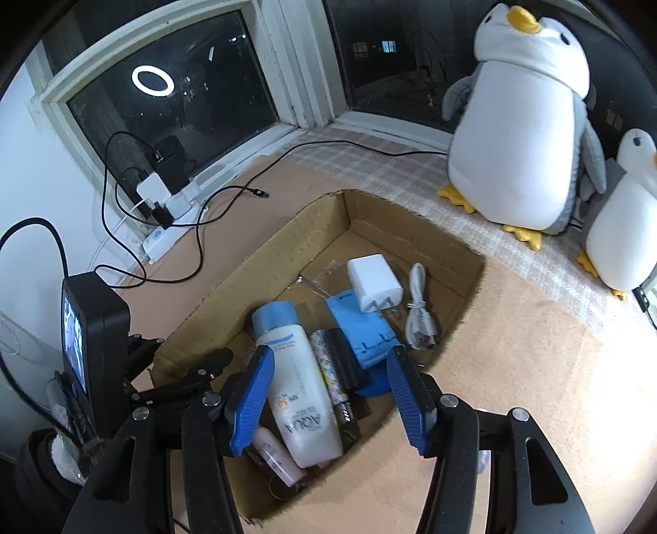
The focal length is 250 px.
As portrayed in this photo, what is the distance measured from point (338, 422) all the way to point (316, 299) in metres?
0.120

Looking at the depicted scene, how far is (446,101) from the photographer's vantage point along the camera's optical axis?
9.26 inches

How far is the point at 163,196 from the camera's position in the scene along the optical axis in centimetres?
33.8

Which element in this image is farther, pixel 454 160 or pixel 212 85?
pixel 212 85

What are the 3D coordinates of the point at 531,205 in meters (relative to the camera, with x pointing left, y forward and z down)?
(-0.216, 0.199, -0.086)

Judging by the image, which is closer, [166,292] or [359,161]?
[166,292]

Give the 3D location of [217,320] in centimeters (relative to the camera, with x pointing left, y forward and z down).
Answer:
(10.5, 22.0, 3.3)

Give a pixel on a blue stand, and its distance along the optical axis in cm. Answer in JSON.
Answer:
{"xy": [361, 328], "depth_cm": 20.7}

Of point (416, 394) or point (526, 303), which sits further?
point (526, 303)

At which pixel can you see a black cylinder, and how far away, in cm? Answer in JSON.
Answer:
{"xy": [343, 361], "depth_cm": 18.9}

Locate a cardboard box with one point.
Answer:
[464, 295]

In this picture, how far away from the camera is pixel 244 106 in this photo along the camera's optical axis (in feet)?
1.344

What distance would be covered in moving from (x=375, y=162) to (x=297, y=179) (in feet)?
0.423

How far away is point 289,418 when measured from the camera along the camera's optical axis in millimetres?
166

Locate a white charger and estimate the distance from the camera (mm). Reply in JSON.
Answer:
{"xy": [373, 283], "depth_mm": 206}

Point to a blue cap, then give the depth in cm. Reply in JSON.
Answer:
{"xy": [276, 318], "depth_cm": 21.6}

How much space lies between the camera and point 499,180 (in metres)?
0.209

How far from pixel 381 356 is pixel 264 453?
0.120m

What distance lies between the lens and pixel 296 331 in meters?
0.209

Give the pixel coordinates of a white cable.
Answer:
[419, 312]

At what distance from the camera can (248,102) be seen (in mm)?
409

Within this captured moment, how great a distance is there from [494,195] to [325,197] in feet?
0.620

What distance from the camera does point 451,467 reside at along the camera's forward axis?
47mm
